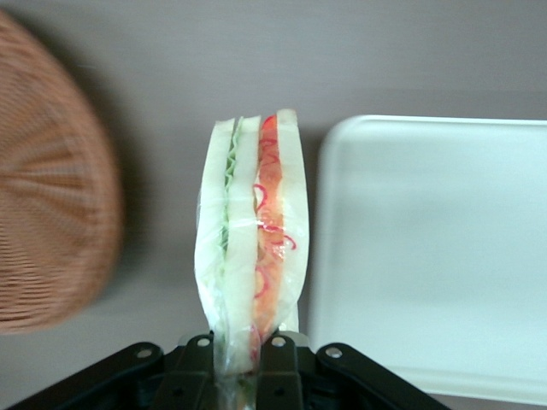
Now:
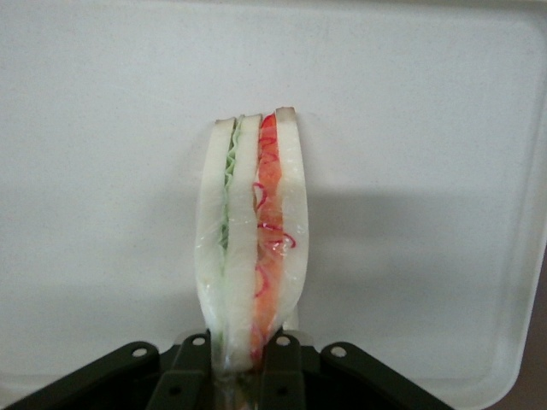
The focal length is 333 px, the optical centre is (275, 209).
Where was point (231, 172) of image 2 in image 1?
moved
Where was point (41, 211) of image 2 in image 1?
[384, 262]
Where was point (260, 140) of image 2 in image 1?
moved
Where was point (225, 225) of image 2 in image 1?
moved
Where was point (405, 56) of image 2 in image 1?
out of view
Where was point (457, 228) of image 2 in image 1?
out of view
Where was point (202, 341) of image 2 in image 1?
on the gripper
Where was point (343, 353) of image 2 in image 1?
on the gripper
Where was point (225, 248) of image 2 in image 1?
moved
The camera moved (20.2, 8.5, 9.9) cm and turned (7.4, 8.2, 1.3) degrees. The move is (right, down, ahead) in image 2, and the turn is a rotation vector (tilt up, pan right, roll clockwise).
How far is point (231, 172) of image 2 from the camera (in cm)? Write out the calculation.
Same point in image 1: it moved, so can't triangulate
Estimated depth ≈ 15.6 cm
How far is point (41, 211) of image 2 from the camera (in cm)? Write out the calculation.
Same point in image 1: (384, 262)
Lens distortion: small
Without the rotation = (384, 262) rotated by (-7.4, -8.2, -1.3) degrees = (337, 303)
Disparity in x = 337 − 41 = 296 px
Pixels from centre = 337 − 275 = 62 px
Depth = (focal length × move right − pixels from centre × move ahead) ÷ disparity = (333 × 20.2 − 62 × 9.9) ÷ 296 = (6726.6 − 613.8) ÷ 296 = 6112.8 ÷ 296 = 20.7 cm
